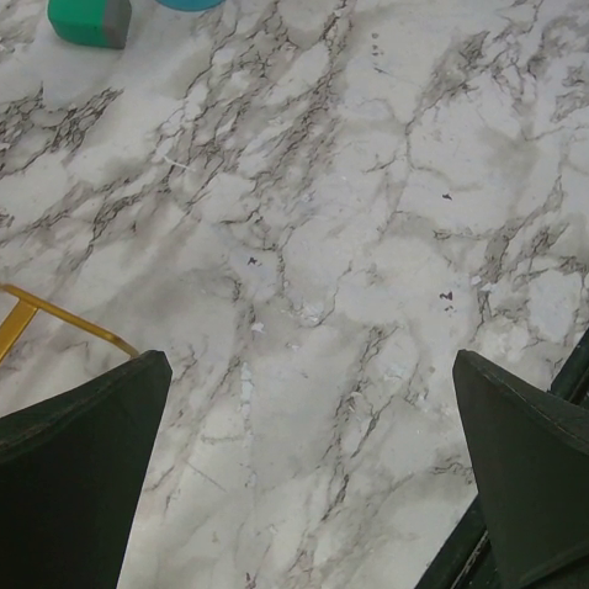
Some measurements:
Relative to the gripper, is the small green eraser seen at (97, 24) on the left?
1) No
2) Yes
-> 2) Yes
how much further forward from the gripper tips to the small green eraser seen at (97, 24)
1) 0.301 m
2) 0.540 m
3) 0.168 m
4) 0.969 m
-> 1) 0.301 m
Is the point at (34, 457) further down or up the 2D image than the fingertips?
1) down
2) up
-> 1) down
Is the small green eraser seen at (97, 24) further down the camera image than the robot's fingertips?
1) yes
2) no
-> 2) no
